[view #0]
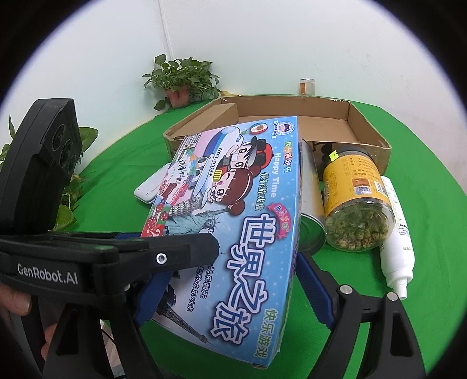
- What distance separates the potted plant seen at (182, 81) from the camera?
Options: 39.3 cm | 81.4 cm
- 81.4 cm
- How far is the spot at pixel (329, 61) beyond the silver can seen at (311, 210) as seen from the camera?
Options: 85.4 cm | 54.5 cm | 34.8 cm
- 54.5 cm
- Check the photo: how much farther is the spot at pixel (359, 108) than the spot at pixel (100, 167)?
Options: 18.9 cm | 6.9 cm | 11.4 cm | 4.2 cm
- 11.4 cm
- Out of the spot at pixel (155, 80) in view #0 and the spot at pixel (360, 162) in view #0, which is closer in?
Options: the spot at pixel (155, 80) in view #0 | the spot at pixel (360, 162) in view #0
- the spot at pixel (360, 162) in view #0
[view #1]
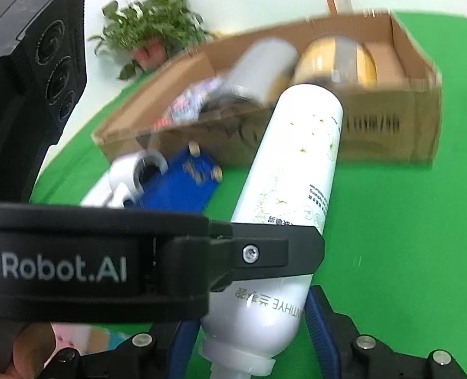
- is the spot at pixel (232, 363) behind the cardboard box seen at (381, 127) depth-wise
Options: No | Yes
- No
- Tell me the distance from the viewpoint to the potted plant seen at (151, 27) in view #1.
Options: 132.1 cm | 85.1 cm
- 85.1 cm
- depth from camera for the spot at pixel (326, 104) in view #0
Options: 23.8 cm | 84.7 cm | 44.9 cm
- 44.9 cm
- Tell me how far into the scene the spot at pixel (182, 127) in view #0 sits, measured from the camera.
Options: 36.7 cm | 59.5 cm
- 36.7 cm
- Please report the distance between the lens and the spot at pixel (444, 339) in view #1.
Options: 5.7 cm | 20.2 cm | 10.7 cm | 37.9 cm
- 10.7 cm
